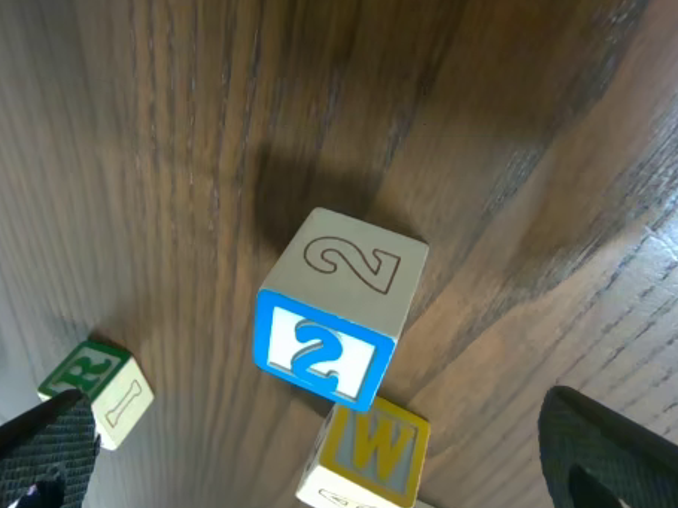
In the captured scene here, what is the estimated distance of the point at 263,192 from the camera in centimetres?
12.1

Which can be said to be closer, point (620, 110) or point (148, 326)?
point (620, 110)

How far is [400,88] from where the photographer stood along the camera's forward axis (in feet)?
0.302

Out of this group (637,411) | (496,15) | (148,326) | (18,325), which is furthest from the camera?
(18,325)

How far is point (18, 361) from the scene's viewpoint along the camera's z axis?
26.0 cm

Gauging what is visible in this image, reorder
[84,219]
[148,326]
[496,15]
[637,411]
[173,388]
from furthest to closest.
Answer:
[173,388] → [148,326] → [84,219] → [637,411] → [496,15]

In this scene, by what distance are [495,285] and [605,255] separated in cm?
2.3

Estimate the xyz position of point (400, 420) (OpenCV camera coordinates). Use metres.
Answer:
(0.019, 0.052, 0.153)

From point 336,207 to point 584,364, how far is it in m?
0.071

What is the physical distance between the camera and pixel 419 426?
0.506ft

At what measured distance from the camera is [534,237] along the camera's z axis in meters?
0.103

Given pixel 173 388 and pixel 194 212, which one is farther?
pixel 173 388

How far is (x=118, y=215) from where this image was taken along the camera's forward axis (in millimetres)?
146

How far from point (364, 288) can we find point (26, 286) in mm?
174

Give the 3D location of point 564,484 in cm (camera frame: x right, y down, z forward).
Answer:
(4.0, 4.2, 9.0)

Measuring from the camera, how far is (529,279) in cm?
11.0

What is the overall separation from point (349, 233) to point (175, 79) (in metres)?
0.053

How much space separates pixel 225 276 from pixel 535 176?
0.092 metres

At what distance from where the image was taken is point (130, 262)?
0.527ft

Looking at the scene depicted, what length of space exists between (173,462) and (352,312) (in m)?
0.228

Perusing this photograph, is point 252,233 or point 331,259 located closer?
point 331,259

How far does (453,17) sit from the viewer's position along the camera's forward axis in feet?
0.268

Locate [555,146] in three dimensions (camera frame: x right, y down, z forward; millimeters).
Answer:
(39, -20, 90)
